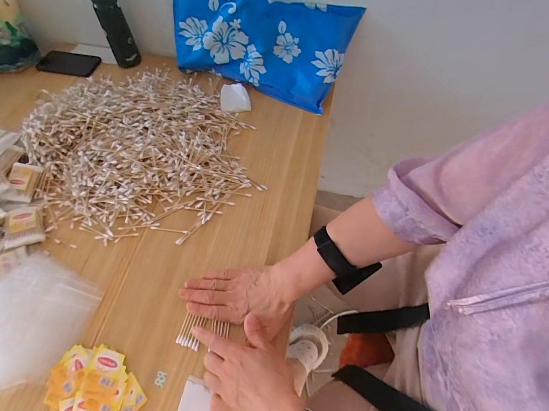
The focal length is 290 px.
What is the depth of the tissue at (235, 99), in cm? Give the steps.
Opposite edges: (220, 98), (249, 98)
Physical size ~ 6.5 cm
Size in the image = 249 - 220 = 29 px
Distance from the camera = focal length * physical size / size in the image = 290 * 6.5 / 29 = 65.0 cm
